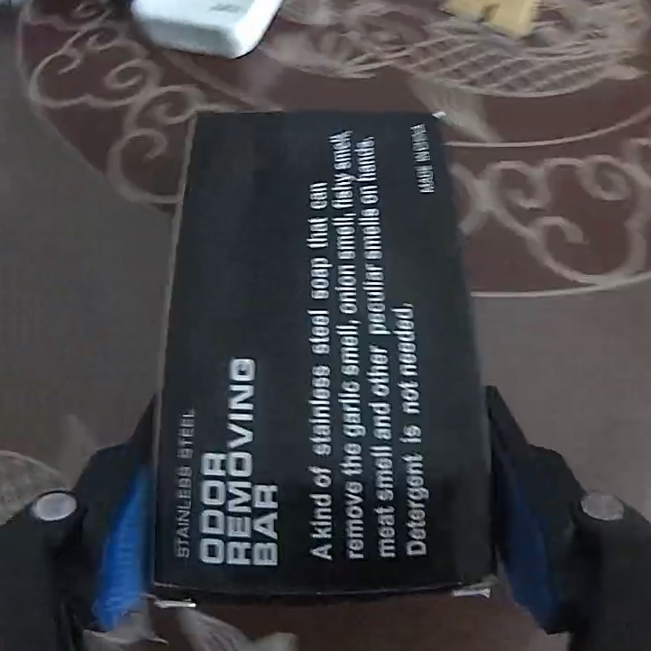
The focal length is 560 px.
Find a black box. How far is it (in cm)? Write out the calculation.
Location: (320, 402)
Endpoints: (164, 356), (475, 356)
Apparent size = 475 − 164 = 311 px
Physical size ≈ 5.6 cm
Depth = focal length × physical size ÷ apparent size = 560 × 5.6 ÷ 311 = 10.1 cm
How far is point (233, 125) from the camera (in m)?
0.118
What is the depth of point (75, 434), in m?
0.117
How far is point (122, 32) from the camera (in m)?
0.189
